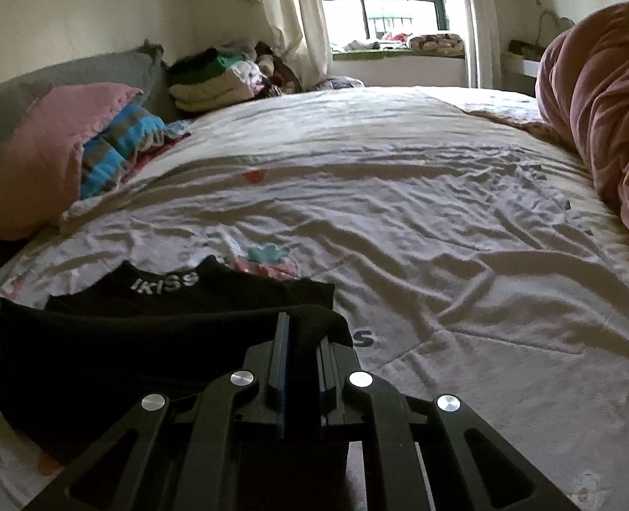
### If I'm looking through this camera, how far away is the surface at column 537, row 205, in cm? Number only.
31.0

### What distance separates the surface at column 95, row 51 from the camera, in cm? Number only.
94.6

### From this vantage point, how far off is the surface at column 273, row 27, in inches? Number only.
73.2

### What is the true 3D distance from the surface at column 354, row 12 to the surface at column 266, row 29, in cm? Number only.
115.9

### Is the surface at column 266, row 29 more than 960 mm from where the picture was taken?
yes

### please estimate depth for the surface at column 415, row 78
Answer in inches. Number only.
84.7

